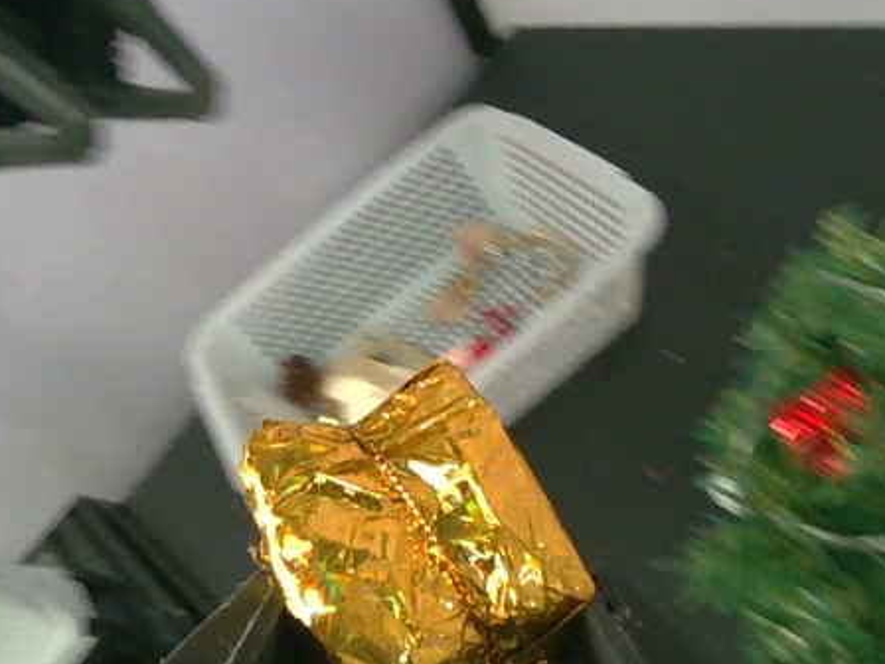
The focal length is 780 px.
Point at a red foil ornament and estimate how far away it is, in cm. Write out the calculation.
Position in the image: (812, 421)
Opposite edges: (798, 454), (862, 389)
Apparent size = sqrt((862 - 798)^2 + (454 - 389)^2) = 91 px
Real size ≈ 2.9 cm
Depth = focal length * real size / apparent size = 780 * 2.9 / 91 = 24.9 cm
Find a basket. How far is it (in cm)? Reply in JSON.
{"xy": [370, 269], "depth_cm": 71.6}
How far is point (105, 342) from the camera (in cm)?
77.8
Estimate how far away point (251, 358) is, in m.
0.698
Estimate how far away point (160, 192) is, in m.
0.774
